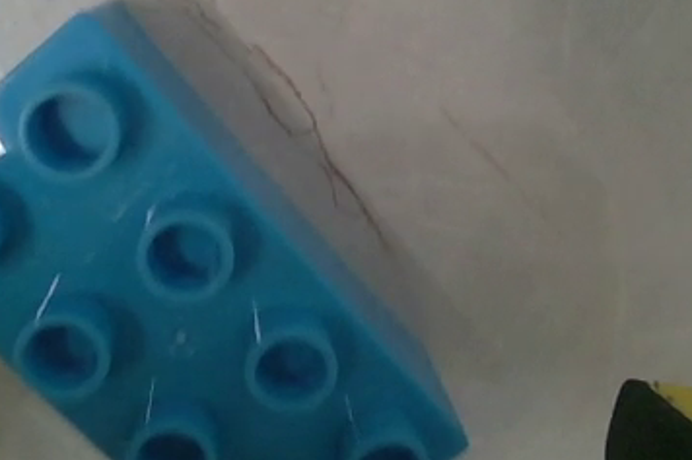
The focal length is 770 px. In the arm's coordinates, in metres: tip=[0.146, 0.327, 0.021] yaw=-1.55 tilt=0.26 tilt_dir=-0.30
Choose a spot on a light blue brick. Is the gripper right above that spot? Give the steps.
Light blue brick: at (160, 393)
Where the gripper would land: (289, 428)
Gap right in the image ≈ -0.015 m
Gap up in the image ≈ 0.011 m
Image right, in the arm's axes = (cos(yaw), sin(yaw)) = (cos(-1.55), sin(-1.55)) = (0.021, -1.000)
Image up, in the arm's axes = (-sin(yaw), cos(yaw)) = (1.000, 0.021)
Move = gap right × image right + gap up × image up = -0.015 × (0.021, -1.000) + 0.011 × (1.000, 0.021) = (0.011, 0.015) m
New position = tip + move = (0.146, 0.327) + (0.011, 0.015) = (0.157, 0.342) m
Length of the move = √(0.011² + 0.015²) = 0.019 m
Lined up (within 0.02 m)? 0.019 < 0.02, so yes
